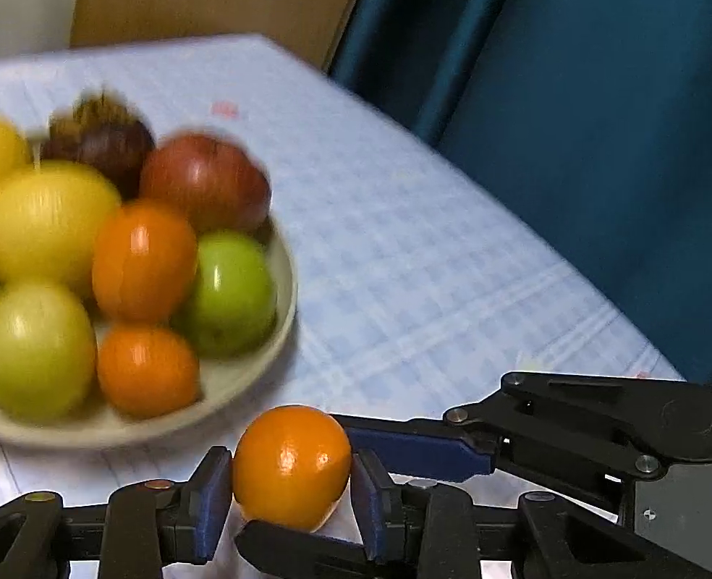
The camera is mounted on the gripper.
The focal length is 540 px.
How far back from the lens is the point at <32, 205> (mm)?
174 mm
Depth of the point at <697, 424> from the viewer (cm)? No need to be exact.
14 cm
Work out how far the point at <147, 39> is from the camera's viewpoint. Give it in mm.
547 mm
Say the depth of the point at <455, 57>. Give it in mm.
544 mm
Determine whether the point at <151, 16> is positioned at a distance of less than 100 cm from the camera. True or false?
True
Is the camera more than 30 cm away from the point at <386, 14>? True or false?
True
